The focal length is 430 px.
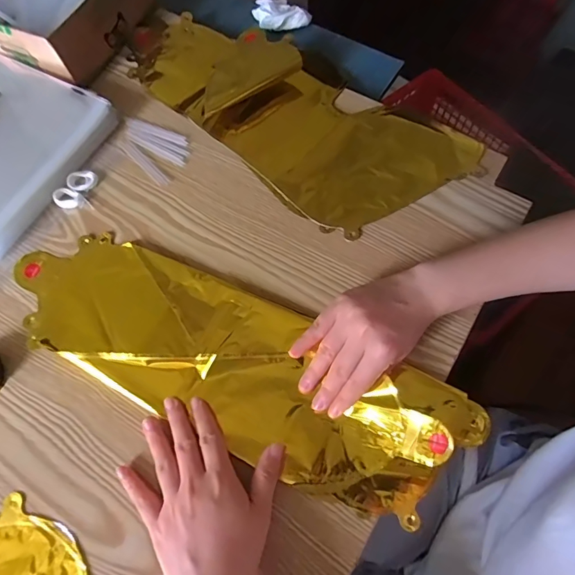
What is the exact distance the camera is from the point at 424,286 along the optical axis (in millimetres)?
371

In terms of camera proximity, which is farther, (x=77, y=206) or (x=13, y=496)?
(x=77, y=206)

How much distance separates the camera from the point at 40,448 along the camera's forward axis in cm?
37.5

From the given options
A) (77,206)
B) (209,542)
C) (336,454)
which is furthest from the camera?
(77,206)

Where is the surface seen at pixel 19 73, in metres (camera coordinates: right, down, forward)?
(-0.310, -0.248, 0.506)

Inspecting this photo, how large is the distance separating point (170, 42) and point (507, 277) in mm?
501

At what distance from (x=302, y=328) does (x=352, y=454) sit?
0.116 meters

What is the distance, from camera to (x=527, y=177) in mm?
747

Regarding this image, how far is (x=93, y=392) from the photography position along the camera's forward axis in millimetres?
391

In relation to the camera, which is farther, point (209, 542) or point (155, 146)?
point (155, 146)

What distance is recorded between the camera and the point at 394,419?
13.86 inches

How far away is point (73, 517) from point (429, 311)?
0.337m

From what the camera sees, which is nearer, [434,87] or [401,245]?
[401,245]

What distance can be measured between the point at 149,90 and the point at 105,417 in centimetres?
38.2

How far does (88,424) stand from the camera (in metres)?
0.382

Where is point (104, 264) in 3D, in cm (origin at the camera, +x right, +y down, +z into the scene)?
(-18.2, -2.3, 43.3)

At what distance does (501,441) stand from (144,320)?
0.385 m

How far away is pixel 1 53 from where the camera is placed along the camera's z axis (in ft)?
1.688

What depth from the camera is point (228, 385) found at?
0.386 m

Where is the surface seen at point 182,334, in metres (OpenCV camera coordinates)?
(-0.097, 0.044, 0.403)

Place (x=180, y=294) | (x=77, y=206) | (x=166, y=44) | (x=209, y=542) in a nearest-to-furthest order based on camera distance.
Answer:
(x=209, y=542) → (x=180, y=294) → (x=77, y=206) → (x=166, y=44)

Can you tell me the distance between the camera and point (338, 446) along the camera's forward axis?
0.359 metres

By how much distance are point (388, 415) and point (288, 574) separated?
143 mm
